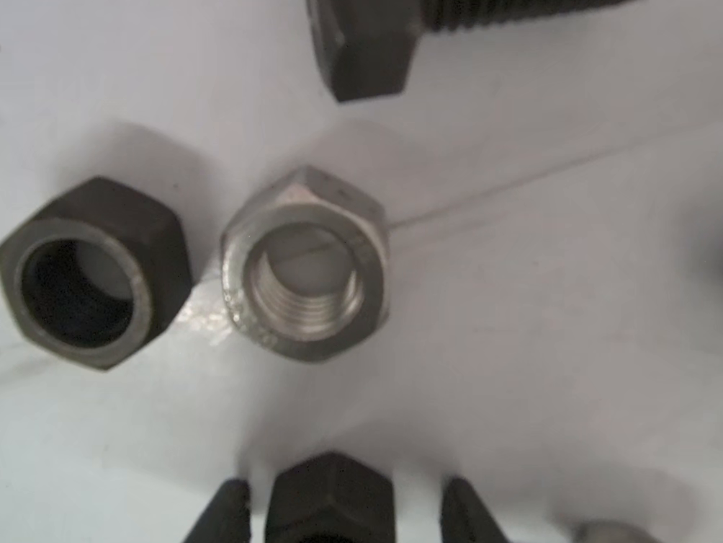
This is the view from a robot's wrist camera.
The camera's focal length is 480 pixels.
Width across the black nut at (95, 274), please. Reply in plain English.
Width-wise, the black nut at (95, 274) comes in at 28 mm.
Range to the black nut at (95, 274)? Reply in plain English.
The picture puts the black nut at (95, 274) at a depth of 78 mm.
